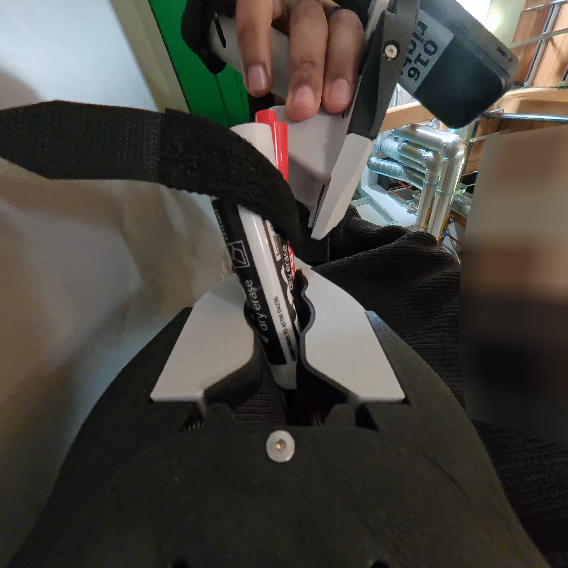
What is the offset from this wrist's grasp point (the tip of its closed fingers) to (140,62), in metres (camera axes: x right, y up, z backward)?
(-0.129, 0.193, -0.073)

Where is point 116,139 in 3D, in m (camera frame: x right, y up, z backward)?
(-0.041, 0.035, -0.058)

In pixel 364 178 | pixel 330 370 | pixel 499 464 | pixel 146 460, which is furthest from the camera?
pixel 364 178

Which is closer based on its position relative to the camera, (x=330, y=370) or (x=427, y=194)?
(x=330, y=370)

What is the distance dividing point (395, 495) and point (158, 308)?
0.155 metres

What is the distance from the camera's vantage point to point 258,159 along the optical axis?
6.8 cm

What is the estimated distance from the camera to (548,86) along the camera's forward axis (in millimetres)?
2153

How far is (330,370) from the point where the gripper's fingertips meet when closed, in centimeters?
8.3

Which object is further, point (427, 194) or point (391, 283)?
point (427, 194)

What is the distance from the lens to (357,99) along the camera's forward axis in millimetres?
119

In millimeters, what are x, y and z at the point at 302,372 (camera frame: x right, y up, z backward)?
(6, -28, -75)

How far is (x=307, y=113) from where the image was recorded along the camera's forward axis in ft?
0.401

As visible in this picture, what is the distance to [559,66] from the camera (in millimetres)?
2052

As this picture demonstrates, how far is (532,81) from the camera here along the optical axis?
226.1cm

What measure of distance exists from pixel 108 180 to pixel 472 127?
315.8 cm

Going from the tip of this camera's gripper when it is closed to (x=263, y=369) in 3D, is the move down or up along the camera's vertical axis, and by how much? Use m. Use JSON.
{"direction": "down", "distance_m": 0.099}

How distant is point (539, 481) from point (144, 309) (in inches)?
12.93

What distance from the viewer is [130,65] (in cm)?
19.8

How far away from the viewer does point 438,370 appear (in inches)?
10.46

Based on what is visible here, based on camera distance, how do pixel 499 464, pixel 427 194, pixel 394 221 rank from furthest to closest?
pixel 394 221 > pixel 427 194 > pixel 499 464

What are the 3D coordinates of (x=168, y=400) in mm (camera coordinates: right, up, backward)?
(-30, -31, -63)

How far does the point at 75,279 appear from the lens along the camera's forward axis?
4.03 inches

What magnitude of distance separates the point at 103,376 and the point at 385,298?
31.3cm

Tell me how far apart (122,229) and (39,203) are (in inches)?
1.78

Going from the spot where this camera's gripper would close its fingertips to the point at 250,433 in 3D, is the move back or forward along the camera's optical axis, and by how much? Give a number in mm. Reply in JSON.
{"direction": "back", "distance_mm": 93}

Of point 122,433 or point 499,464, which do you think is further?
point 499,464

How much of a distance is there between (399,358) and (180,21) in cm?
43.6
